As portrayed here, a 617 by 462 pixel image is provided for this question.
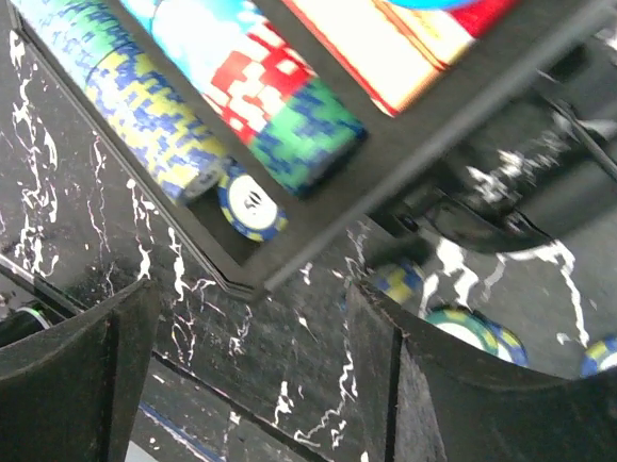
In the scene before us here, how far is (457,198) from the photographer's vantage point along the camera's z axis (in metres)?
0.169

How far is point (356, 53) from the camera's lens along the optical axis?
14.8 cm

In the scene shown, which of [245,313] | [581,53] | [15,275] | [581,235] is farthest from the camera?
[15,275]

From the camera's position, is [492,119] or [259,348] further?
[259,348]

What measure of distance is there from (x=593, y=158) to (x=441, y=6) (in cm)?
8.1

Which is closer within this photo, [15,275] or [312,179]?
[312,179]

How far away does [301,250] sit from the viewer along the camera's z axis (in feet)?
0.641

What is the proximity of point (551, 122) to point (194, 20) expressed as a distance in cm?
13.9

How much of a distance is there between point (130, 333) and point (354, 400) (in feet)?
0.623

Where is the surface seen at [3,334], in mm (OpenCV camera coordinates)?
(-265, 90, 379)

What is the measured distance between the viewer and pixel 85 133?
0.312 m

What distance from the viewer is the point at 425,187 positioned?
0.166 m

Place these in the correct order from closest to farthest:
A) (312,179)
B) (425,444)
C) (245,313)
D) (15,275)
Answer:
(425,444) → (312,179) → (245,313) → (15,275)

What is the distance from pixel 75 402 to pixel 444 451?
68 mm

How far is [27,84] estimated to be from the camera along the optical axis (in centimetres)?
32.5

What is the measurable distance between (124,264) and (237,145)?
0.195 meters

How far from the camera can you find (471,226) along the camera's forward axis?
6.92 inches

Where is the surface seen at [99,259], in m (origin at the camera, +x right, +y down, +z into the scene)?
(-0.166, 0.022, 0.355)

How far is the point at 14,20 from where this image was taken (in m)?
0.230

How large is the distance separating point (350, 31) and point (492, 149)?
3.36 inches

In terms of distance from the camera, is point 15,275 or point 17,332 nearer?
point 17,332

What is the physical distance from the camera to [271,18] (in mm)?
165

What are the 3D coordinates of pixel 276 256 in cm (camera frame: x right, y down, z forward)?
(-1.5, 1.1, 20.4)
